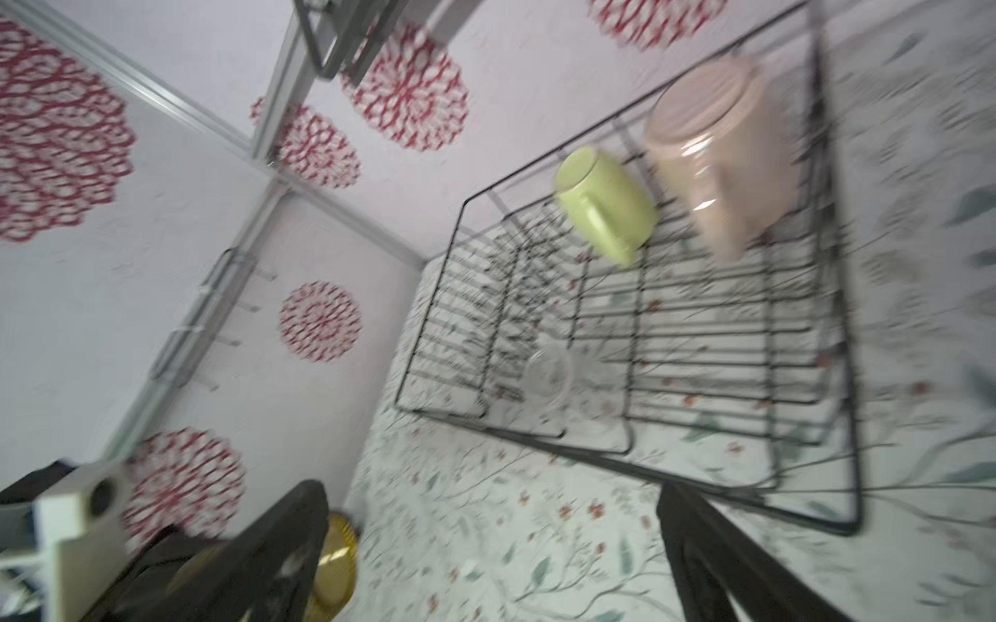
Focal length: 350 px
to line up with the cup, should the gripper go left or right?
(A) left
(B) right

(B) right

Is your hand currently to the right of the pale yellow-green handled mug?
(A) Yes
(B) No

(B) No

